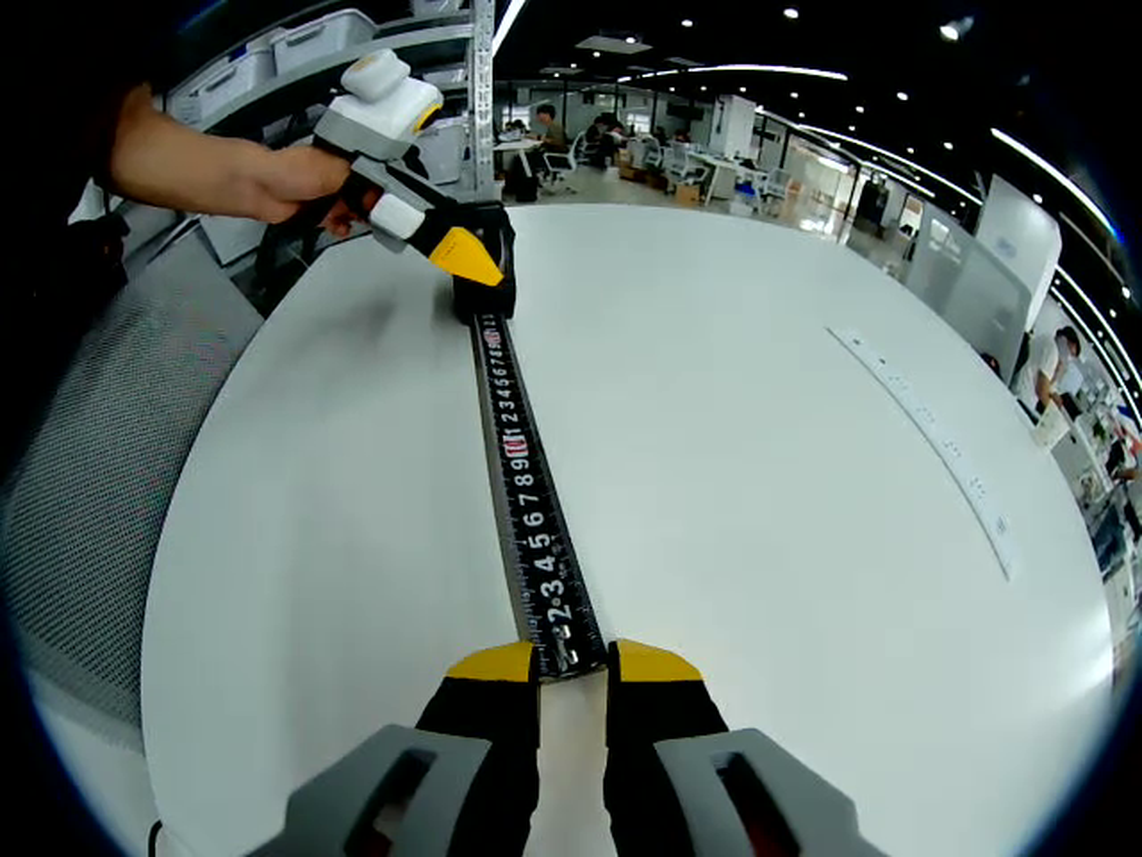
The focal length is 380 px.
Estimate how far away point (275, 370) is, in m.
0.224
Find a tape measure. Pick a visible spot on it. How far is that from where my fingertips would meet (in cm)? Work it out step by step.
Where the fingertips would meet: pixel (586, 630), depth: about 12.5 cm
Tape measure: pixel (545, 579), depth: about 12.7 cm
Forward = object depth - fingertip depth = 12.7 - 12.5 = 0.2 cm
Right of the fingertips: about -1.5 cm
Down from the fingertips: about -1.9 cm
Straight-line distance = sqrt(forward^2 + right^2 + down^2) = sqrt(0.2^2 + (-1.5)^2 + (-1.9)^2) = 2.4 cm
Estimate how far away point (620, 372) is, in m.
0.228
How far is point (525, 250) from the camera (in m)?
0.362
